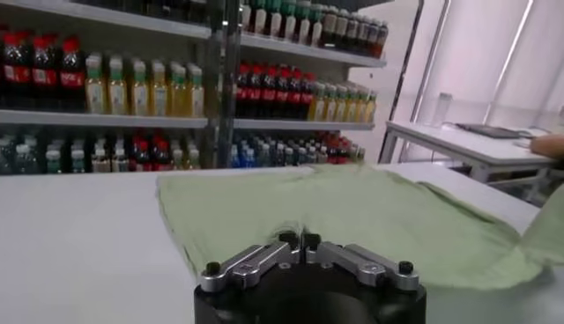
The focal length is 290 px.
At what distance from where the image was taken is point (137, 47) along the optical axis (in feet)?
4.18

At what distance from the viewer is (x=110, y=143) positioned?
3.974 feet

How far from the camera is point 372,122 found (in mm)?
1692

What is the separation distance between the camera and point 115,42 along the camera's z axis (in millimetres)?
1231

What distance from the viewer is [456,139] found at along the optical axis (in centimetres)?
132.8

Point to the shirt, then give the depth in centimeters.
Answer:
(353, 220), 47.9 centimeters

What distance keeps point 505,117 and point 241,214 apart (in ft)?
13.37

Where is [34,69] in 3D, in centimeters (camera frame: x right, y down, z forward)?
(-79.9, -31.5, 93.1)

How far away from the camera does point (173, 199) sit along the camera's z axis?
17.83 inches

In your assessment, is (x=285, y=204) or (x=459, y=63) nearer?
(x=285, y=204)

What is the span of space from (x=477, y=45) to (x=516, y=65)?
0.81 m

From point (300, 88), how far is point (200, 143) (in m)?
0.54

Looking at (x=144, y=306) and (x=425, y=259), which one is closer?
(x=144, y=306)

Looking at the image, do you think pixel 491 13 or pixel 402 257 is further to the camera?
pixel 491 13

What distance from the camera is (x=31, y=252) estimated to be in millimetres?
310

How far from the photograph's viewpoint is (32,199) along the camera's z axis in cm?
39.7

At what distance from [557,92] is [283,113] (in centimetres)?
426.3

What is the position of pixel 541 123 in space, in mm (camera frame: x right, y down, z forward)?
(3461, -574, 3840)
